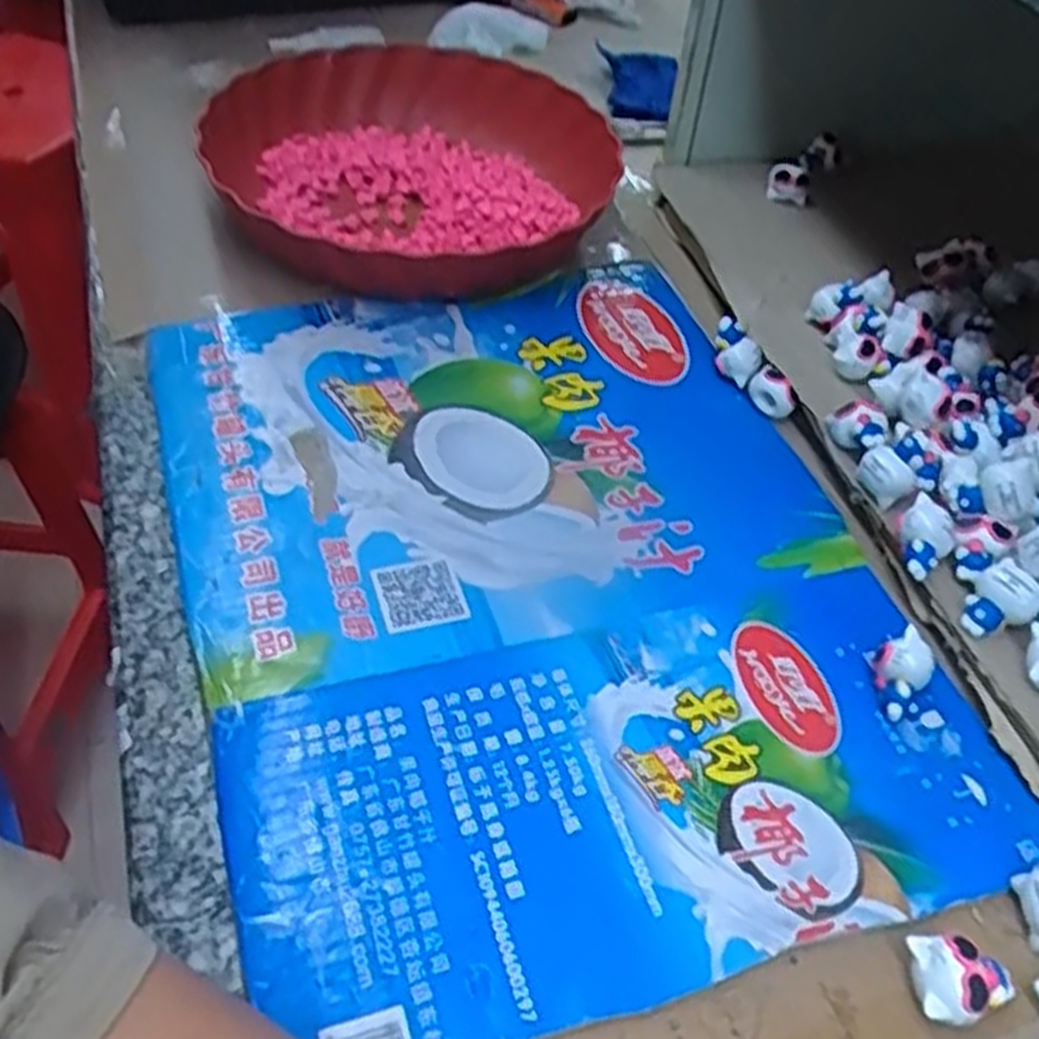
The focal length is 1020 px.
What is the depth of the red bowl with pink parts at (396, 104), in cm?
62.9
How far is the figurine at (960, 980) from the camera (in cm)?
32.7
